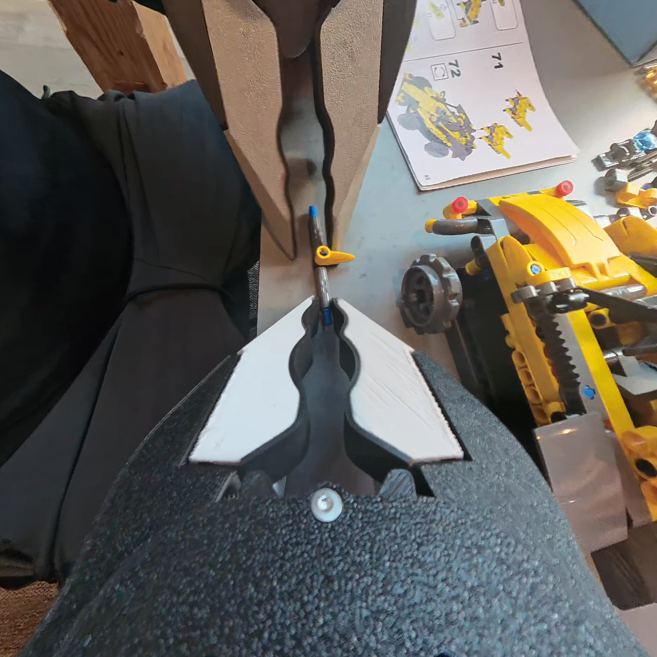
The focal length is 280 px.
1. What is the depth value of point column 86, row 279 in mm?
203mm.
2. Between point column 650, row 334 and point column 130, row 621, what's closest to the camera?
Point column 130, row 621.
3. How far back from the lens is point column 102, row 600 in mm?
41mm.
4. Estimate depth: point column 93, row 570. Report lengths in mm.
46mm.
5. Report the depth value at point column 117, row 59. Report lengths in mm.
702mm.
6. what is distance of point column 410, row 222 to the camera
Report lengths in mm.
174mm.
